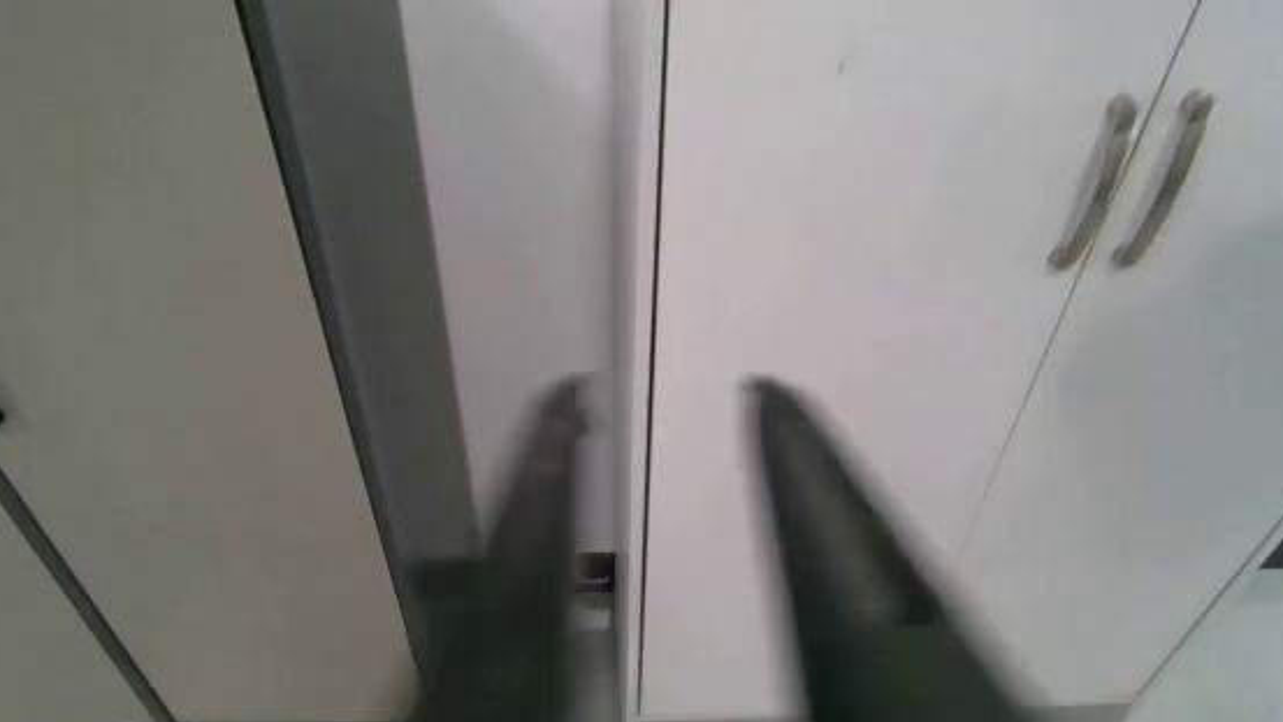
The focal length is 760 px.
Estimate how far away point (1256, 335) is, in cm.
35.3
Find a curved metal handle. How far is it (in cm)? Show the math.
Pixel: (1110, 152)
Edges: (1064, 268), (1131, 97)
Span in pixels = √((1131 − 1064)² + (268 − 97)²) = 184 px
Real span ≈ 6.9 cm
Distance from the camera = focal length × real span ÷ span in pixels = 760 × 6.9 ÷ 184 = 28.5 cm
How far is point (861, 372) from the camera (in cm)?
35.4
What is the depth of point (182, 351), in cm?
32.7
